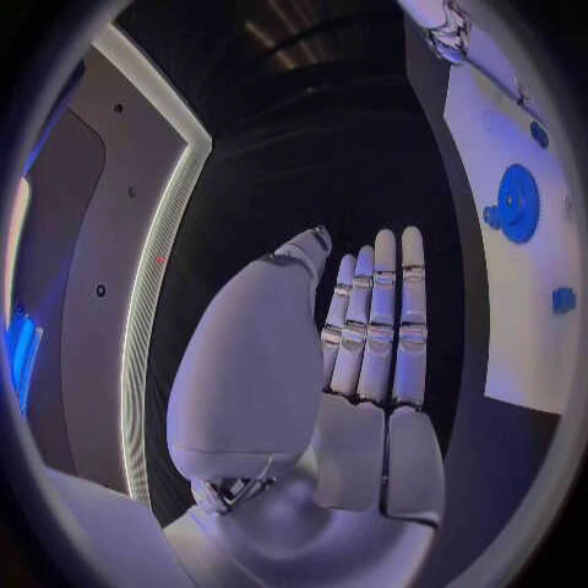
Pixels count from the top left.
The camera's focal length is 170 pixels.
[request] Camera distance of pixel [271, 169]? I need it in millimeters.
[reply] 848 millimeters.
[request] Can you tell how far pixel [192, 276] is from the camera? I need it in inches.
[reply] 36.0 inches.
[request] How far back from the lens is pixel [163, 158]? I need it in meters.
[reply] 0.997 meters.
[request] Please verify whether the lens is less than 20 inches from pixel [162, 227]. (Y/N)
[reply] N.
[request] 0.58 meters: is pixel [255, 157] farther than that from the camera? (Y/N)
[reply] Y.
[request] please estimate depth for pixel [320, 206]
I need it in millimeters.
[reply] 662 millimeters.
